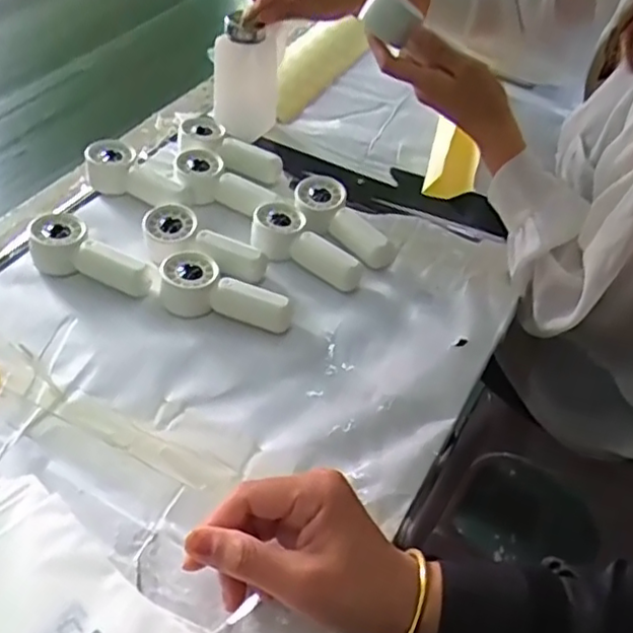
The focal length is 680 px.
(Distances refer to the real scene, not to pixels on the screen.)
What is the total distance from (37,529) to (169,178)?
35.0cm

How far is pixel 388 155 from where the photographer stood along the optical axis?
74.1 centimetres

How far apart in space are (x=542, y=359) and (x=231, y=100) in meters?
0.421

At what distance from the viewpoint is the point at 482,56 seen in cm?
78.5

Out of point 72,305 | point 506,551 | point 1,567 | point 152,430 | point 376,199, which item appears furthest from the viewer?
point 506,551

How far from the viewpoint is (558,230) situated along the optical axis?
563mm

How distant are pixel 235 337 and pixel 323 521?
0.714 ft

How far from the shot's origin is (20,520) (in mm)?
424

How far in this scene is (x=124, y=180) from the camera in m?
0.638

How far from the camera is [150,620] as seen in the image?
0.391 meters

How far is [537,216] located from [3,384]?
1.423 feet

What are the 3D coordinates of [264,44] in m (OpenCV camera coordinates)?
(-0.053, -0.278, 0.690)

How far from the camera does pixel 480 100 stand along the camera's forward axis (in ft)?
1.822

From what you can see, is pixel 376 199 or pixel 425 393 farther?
pixel 376 199

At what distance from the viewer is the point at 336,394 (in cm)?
51.6

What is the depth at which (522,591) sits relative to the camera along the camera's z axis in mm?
376

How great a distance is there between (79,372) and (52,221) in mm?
154

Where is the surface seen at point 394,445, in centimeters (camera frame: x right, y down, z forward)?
(5.6, 9.3, 48.8)

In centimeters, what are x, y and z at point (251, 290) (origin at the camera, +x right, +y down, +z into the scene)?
(-5.3, -2.1, 54.3)

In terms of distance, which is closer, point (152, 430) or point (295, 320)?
point (152, 430)

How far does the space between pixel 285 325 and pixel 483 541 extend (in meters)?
0.871

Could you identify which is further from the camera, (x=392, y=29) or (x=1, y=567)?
(x=392, y=29)

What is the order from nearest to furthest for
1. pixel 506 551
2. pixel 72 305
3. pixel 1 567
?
pixel 1 567 → pixel 72 305 → pixel 506 551
